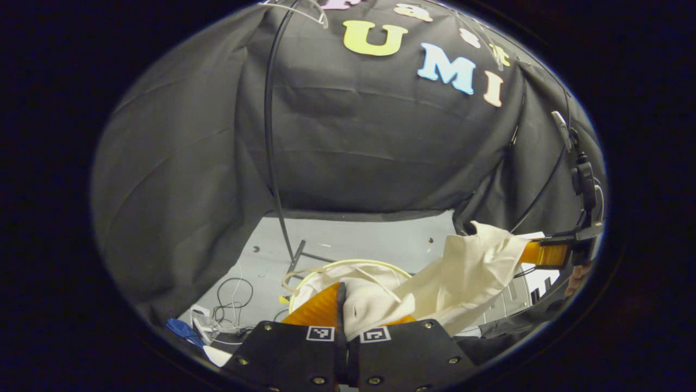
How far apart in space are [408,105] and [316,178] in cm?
70.9

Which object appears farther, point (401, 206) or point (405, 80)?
point (401, 206)

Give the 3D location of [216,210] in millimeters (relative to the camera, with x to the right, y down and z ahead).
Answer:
(-637, 65, 670)

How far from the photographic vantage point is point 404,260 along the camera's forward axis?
98.2 cm

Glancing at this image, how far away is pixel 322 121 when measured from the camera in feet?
2.584

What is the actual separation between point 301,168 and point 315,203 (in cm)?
30.3

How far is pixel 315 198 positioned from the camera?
1.121 m

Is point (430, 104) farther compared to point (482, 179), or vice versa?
point (482, 179)

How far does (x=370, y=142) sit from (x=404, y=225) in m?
0.720

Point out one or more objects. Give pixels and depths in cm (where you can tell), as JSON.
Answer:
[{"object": "hamper", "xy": [348, 265], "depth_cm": 51.7}, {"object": "cream garment", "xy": [467, 272]}]

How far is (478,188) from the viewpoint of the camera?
1175mm

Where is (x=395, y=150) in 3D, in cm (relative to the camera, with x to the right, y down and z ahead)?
(27.6, -31.5, 93.1)

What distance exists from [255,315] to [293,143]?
1.066 metres

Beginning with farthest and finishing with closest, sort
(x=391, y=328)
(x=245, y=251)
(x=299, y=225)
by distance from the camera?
(x=299, y=225) > (x=245, y=251) > (x=391, y=328)

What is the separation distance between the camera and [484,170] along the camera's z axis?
107.1 cm

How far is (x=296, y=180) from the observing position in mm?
1009

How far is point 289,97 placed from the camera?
679 millimetres

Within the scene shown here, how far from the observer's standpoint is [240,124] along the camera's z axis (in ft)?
2.376
